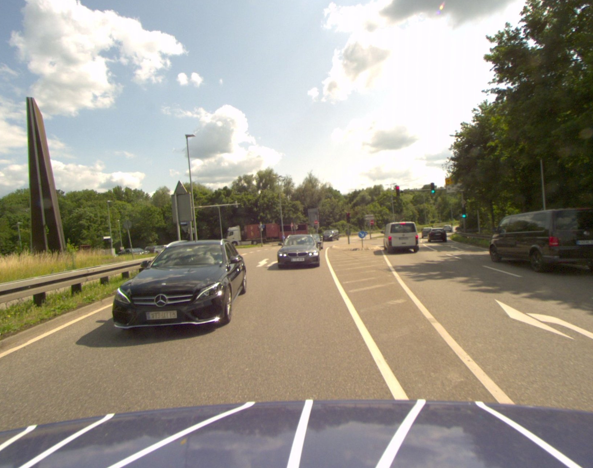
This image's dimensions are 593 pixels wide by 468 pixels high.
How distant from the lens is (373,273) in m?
12.4

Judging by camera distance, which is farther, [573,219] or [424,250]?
[424,250]

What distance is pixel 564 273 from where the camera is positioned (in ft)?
29.3

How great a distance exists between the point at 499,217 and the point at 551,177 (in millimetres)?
21915

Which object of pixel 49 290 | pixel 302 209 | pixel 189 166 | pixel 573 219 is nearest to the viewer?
pixel 49 290

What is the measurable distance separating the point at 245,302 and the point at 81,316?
3.43m

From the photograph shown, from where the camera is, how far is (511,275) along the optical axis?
10.6m

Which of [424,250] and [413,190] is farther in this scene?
[413,190]

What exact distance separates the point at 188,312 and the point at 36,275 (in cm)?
1526

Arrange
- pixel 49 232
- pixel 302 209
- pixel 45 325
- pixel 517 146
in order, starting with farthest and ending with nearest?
pixel 302 209, pixel 49 232, pixel 517 146, pixel 45 325

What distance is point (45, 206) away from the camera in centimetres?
2444

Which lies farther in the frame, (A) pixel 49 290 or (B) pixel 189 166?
(B) pixel 189 166

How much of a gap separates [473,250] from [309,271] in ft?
44.9

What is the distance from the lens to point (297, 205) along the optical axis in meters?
77.7

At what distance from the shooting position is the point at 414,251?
66.5 feet

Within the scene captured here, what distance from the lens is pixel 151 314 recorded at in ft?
16.7

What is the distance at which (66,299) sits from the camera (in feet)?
27.6

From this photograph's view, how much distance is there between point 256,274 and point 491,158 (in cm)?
1984

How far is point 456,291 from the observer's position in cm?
834

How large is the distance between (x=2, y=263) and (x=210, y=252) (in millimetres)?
13661

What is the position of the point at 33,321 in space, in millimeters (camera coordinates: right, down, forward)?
(-4990, 1674, 6546)

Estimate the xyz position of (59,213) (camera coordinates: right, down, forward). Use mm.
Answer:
(-18486, -1621, 26842)

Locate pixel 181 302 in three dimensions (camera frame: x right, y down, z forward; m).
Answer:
(-1.77, 1.06, 5.22)
